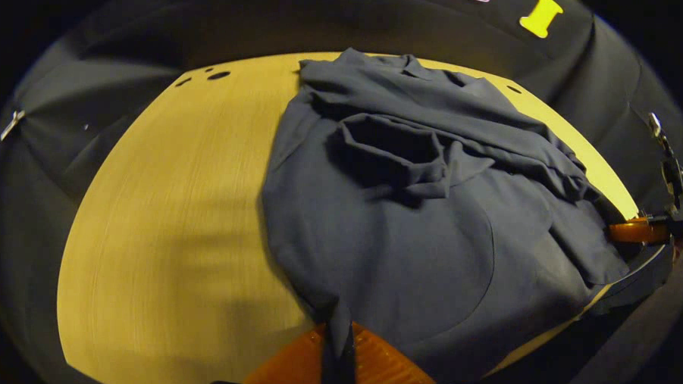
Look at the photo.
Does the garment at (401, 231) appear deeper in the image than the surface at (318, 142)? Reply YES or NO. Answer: NO
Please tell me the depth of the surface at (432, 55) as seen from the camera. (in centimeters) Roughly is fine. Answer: ~60 cm
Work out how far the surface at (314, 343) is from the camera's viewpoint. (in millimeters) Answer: ~100 mm
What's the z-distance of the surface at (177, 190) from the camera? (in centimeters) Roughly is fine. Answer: ~22 cm
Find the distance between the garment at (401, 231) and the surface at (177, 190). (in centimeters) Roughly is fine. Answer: ~23 cm
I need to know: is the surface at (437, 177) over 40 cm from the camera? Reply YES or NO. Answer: NO
